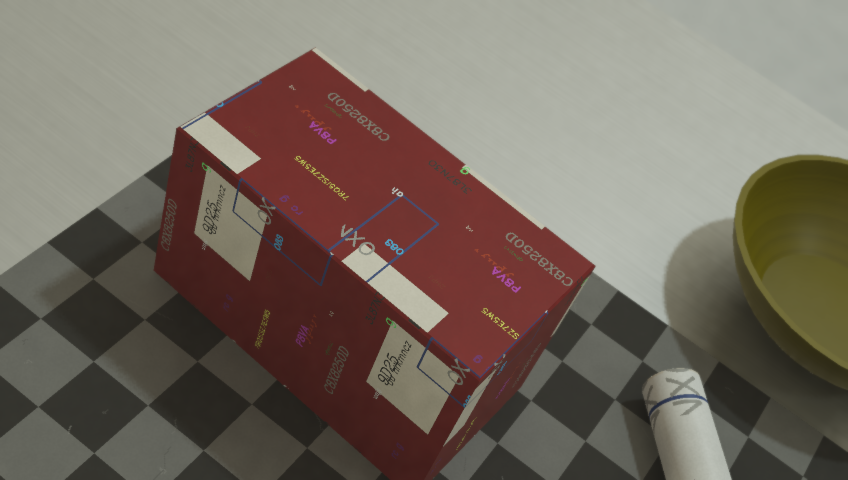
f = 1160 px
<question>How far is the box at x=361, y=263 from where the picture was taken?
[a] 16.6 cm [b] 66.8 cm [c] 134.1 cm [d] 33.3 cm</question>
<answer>d</answer>
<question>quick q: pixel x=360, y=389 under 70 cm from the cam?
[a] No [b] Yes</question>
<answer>b</answer>
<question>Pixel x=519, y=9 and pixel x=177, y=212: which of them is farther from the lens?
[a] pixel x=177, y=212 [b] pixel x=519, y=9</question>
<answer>b</answer>
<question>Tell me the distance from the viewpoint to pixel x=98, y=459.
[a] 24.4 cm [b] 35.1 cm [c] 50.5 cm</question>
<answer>b</answer>
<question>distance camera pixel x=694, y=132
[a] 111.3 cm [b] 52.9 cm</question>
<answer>b</answer>
